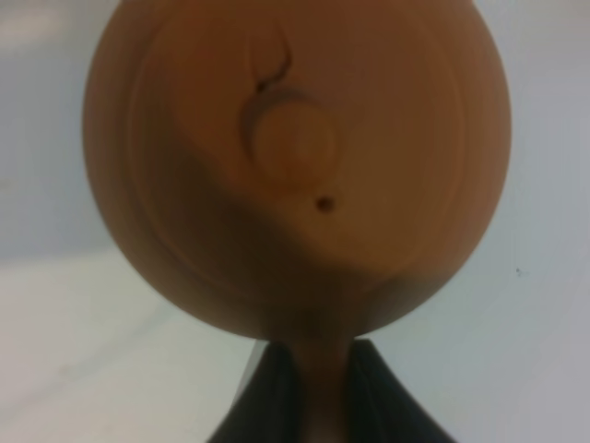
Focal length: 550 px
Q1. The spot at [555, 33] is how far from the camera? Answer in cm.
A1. Approximately 20 centimetres.

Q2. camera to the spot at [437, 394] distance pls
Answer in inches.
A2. Approximately 11 inches.

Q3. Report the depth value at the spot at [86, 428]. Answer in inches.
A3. Approximately 11 inches.

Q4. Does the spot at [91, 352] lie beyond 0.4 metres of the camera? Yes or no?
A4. No.

